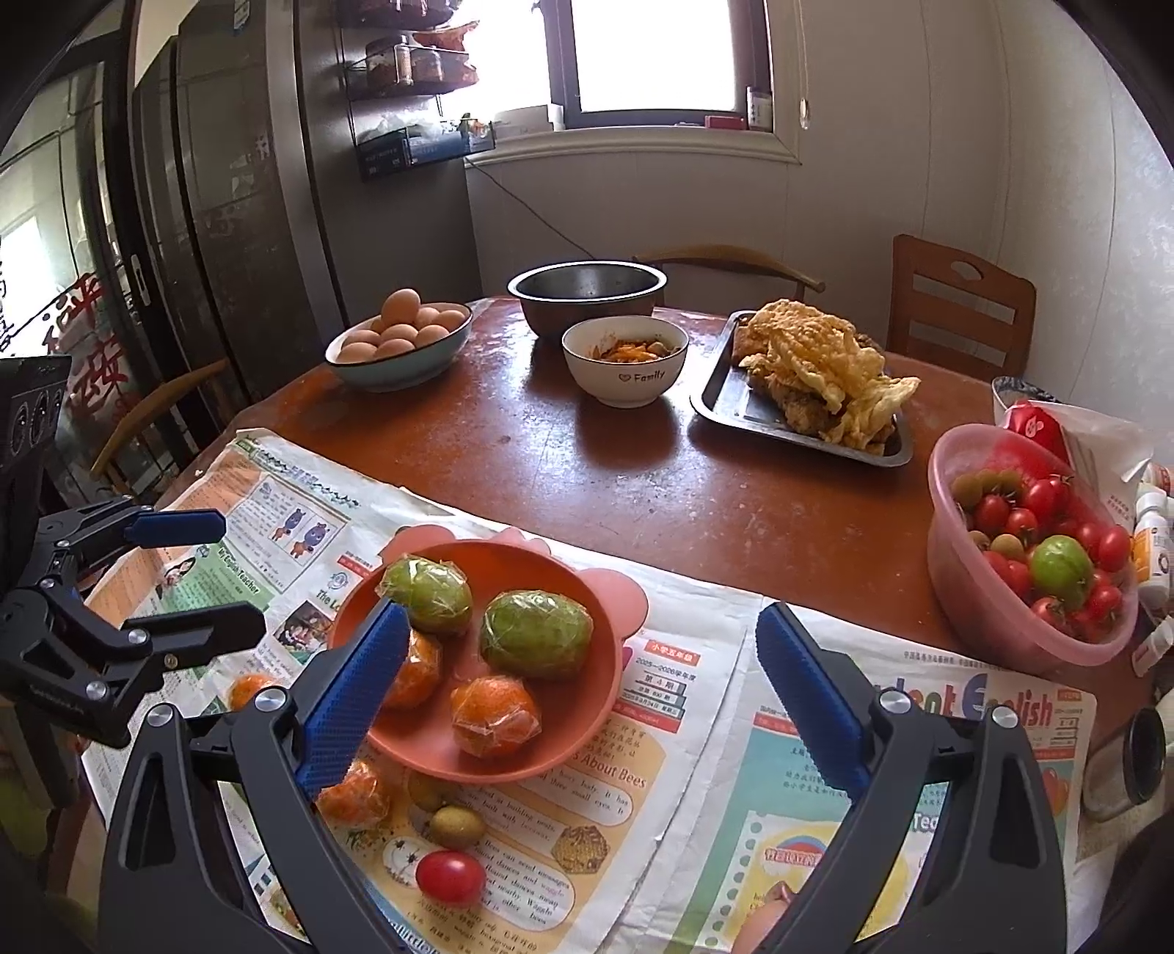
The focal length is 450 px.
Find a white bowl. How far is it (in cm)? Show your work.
Position in the image: (617, 385)
Endpoints: (566, 361), (684, 361)
Span in the image = 684 - 566 = 118 px
Real span ≈ 10.1 cm
Distance from the camera = focal length × real span / span in the image = 450 × 10.1 / 118 = 38.5 cm
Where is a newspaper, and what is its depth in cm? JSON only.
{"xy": [572, 839], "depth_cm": 15.3}
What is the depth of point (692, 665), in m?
0.215
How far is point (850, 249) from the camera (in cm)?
89.7
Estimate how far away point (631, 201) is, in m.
1.020
